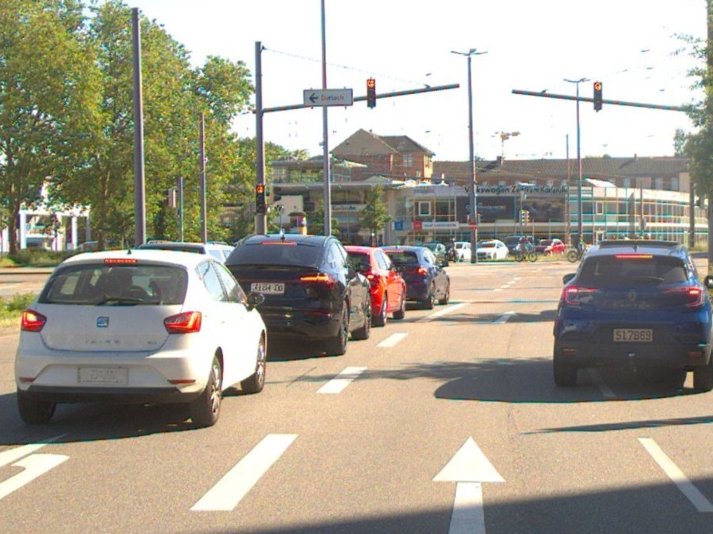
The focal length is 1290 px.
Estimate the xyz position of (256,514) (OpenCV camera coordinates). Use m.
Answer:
(-0.57, 1.36, 7.51)

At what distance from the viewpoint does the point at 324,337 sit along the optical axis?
1797 centimetres

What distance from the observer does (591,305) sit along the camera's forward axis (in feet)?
44.9

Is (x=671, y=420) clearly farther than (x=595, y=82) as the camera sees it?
No

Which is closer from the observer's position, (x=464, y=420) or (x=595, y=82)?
(x=464, y=420)

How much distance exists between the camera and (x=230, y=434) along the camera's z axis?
419 inches

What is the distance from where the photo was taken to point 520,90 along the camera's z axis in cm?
3886

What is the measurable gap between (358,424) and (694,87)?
22098 millimetres

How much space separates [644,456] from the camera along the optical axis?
9.44 m

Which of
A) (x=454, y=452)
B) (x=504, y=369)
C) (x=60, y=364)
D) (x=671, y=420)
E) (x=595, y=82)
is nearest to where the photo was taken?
(x=454, y=452)

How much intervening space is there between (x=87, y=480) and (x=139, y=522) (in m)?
1.45

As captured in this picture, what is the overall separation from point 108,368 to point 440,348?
30.2 ft

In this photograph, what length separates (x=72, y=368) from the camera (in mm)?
10655

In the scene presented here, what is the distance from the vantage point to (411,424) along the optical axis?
11116mm

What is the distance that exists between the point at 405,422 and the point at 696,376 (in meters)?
3.89

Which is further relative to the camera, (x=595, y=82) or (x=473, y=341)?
(x=595, y=82)

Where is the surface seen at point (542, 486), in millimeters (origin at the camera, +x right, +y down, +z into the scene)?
(1207, 1362, 8302)

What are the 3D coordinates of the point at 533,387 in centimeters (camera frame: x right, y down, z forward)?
(194, 127, 1406)

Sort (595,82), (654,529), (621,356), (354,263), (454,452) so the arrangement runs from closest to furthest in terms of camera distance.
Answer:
(654,529) < (454,452) < (621,356) < (354,263) < (595,82)

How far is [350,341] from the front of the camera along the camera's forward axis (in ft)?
60.0

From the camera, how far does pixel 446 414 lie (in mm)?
11875

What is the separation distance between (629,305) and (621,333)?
11.6 inches

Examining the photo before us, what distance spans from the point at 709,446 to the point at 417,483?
2828 millimetres
